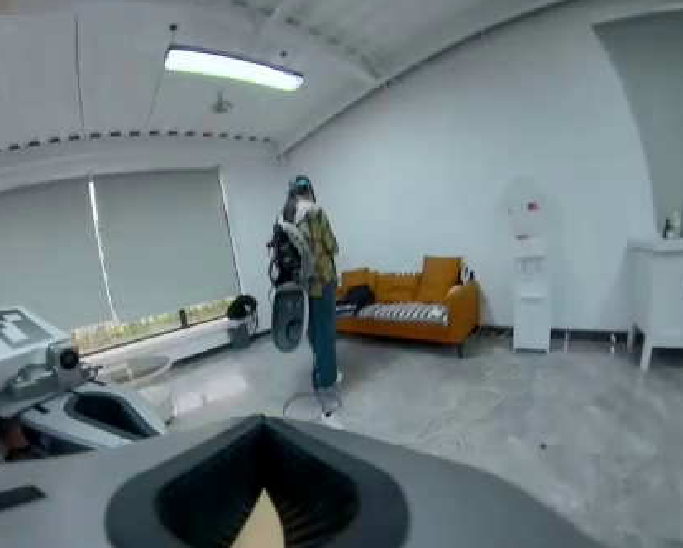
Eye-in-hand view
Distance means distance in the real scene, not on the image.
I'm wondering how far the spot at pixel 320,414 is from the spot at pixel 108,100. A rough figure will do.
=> 338 centimeters.
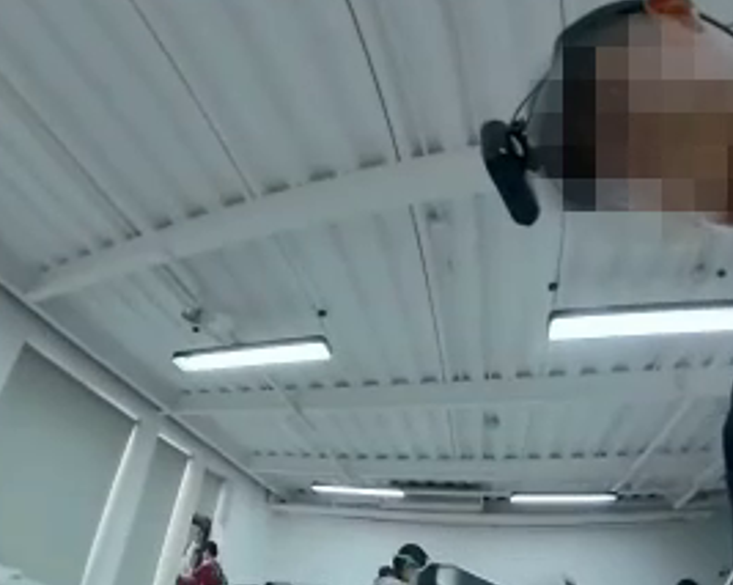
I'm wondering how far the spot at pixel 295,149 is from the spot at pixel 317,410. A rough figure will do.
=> 235 centimeters.
